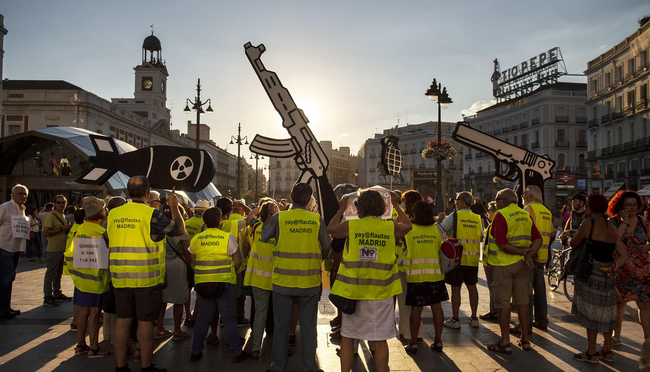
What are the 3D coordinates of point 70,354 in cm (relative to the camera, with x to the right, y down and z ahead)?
(-283, 187, 497)

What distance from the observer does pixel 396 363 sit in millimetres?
4773

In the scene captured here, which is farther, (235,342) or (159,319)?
(159,319)

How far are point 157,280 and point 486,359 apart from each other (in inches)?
141

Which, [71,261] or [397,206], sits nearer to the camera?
[397,206]

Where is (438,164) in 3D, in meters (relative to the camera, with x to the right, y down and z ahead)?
(3.70, -0.69, 14.52)

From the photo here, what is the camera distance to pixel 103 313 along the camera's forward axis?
5.84 m

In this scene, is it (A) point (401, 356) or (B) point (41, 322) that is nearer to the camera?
(A) point (401, 356)

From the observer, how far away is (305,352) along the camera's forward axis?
4.14 meters

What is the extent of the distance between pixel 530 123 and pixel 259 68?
54808 millimetres

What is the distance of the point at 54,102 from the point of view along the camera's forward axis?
139ft

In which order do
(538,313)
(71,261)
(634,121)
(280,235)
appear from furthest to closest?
(634,121)
(538,313)
(71,261)
(280,235)

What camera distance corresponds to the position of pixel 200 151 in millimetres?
6789

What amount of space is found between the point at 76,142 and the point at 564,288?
18793 mm

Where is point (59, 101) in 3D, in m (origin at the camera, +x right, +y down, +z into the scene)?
(-24.94, -7.91, 42.06)

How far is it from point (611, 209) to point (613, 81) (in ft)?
138

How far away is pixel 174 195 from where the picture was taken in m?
4.77

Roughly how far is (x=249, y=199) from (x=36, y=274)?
135ft

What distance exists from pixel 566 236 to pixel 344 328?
6.23 metres

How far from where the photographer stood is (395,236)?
163 inches

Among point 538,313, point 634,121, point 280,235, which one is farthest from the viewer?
point 634,121

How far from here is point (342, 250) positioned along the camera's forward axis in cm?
483

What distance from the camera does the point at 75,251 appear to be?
4.87m
